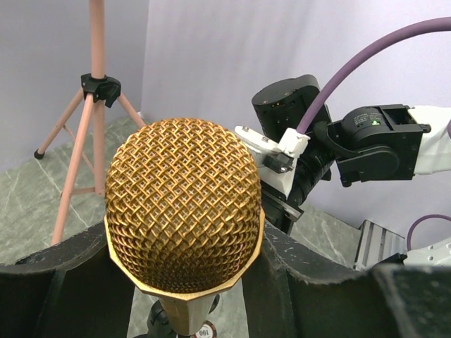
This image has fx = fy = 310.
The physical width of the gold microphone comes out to 1.9 inches.
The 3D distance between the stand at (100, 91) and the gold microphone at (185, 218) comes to 16.5 inches.
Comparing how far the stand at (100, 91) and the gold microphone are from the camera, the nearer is the gold microphone.
